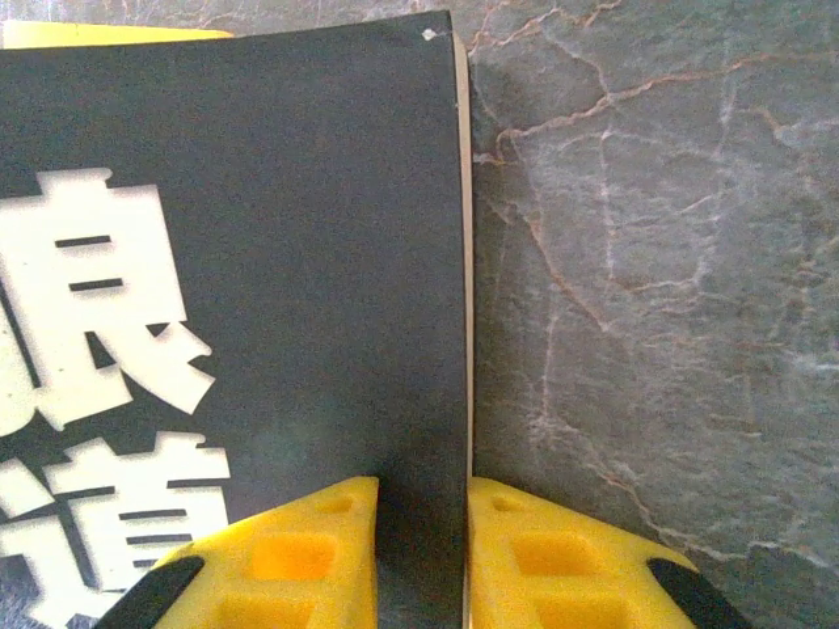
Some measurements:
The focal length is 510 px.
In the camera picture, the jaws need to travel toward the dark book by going up.
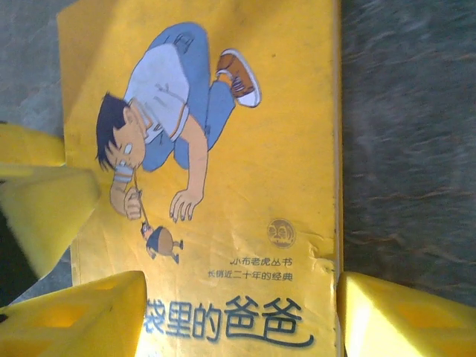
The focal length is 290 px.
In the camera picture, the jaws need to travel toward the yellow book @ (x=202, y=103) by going up.
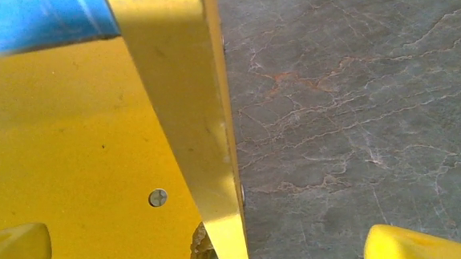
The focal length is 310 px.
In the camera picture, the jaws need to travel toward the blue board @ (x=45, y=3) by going up.
